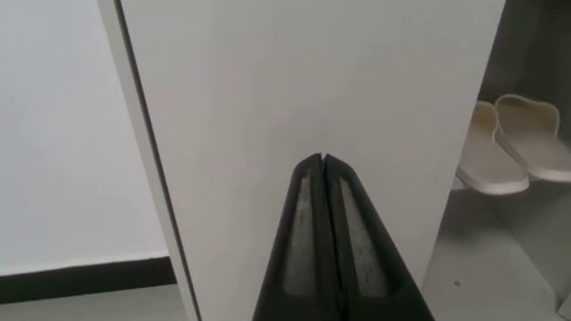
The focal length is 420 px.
Give the depth of the surface at <391, 13> relative to the camera. Answer: 26.5 cm
distance from camera to the surface at <76, 294>? Answer: 76.4 cm
What's farther from the viewpoint: the surface at <102, 145> or the surface at <424, 142>? Answer: the surface at <102, 145>
